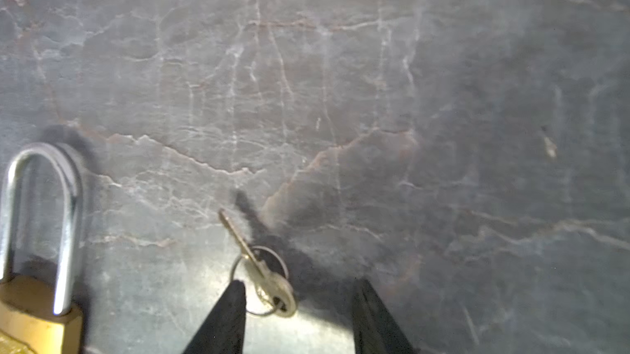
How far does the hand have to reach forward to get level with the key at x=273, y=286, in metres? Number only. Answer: 0.008
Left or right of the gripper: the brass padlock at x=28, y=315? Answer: left
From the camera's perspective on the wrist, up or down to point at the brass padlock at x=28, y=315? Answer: down
